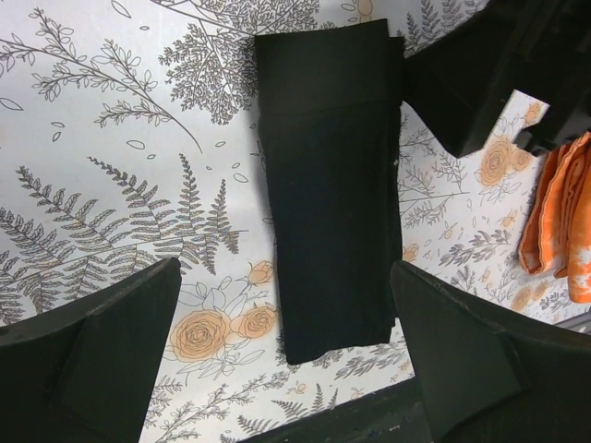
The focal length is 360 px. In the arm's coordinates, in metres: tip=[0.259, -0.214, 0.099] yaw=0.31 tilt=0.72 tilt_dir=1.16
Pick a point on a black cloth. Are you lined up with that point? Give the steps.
Black cloth: pixel (331, 88)
Where the gripper would land if lowered vertically: (218, 213)
Offset right in the image ≈ 0.062 m
Offset up in the image ≈ 0.069 m
Image right, in the arm's axes = (cos(yaw), sin(yaw)) = (cos(0.31), sin(0.31)) = (0.952, 0.305)
Image up, in the arm's axes = (-sin(yaw), cos(yaw)) = (-0.305, 0.952)
Move = offset right * image right + offset up * image up = 0.062 * (0.952, 0.305) + 0.069 * (-0.305, 0.952) = (0.038, 0.085) m
Target = tip + move = (0.259, -0.214) + (0.038, 0.085) = (0.297, -0.129) m
Length of the move = sqrt(0.038^2 + 0.085^2) = 0.093 m
Lined up (within 0.02 m)? 0.093 >= 0.02, so no
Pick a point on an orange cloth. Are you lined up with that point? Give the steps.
Orange cloth: pixel (555, 242)
Where the gripper would land if lowered vertically: (218, 213)
Offset right in the image ≈ 0.356 m
Offset up in the image ≈ -0.081 m
Image right, in the arm's axes = (cos(yaw), sin(yaw)) = (cos(0.31), sin(0.31)) = (0.952, 0.305)
Image up, in the arm's axes = (-sin(yaw), cos(yaw)) = (-0.305, 0.952)
Move = offset right * image right + offset up * image up = 0.356 * (0.952, 0.305) + (-0.081) * (-0.305, 0.952) = (0.364, 0.031) m
Target = tip + move = (0.259, -0.214) + (0.364, 0.031) = (0.623, -0.183) m
Length of the move = sqrt(0.364^2 + 0.031^2) = 0.365 m
Lined up (within 0.02 m)? 0.365 >= 0.02, so no
